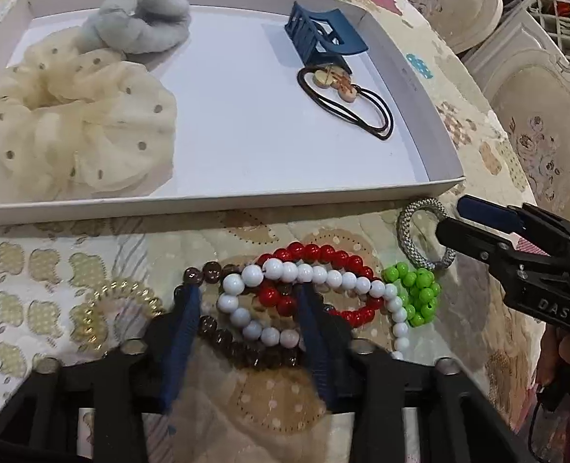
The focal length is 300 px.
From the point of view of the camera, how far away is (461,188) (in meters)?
0.240

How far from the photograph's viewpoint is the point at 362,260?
0.164 meters

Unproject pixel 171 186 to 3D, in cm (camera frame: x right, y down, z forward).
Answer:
(-5.8, -2.3, 14.3)

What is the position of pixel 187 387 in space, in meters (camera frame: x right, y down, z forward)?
(-0.043, 0.073, 0.118)

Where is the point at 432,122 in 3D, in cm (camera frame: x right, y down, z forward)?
(12.3, -8.7, 21.2)

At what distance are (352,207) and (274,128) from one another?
0.069 metres

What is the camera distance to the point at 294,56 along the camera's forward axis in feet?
0.693

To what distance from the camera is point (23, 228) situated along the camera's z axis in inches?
4.27

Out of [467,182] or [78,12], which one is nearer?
[78,12]

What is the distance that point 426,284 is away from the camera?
168 millimetres

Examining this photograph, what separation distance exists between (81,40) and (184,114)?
0.268 feet

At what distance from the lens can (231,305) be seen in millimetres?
127

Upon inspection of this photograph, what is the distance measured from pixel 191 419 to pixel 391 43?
0.324 m

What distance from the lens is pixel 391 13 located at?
346mm

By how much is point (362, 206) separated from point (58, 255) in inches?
6.93

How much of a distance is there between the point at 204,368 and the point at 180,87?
0.535 ft

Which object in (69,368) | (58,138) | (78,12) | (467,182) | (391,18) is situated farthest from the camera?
(391,18)

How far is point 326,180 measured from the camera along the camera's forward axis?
18.1 centimetres

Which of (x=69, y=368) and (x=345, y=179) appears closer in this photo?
(x=69, y=368)

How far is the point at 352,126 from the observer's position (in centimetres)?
20.6

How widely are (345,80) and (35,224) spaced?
233 mm

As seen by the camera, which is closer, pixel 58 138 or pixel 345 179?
pixel 58 138

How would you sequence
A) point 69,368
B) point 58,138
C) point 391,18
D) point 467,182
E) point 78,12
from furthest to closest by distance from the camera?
point 391,18
point 467,182
point 78,12
point 58,138
point 69,368
